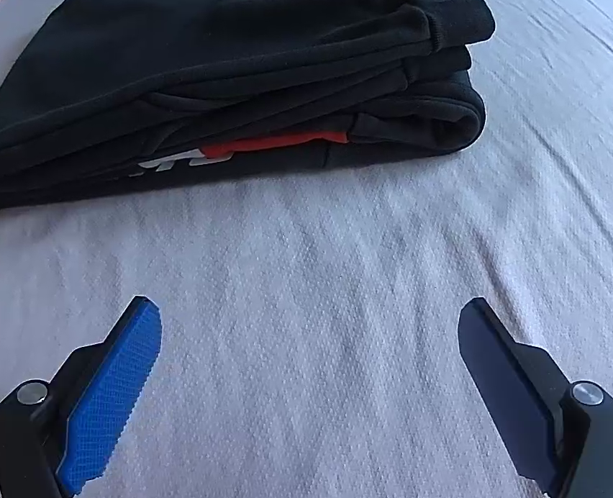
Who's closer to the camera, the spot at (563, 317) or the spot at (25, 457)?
The spot at (25, 457).
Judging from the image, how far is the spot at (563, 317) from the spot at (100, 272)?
20.0 cm.
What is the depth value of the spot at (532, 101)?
23.3 cm.
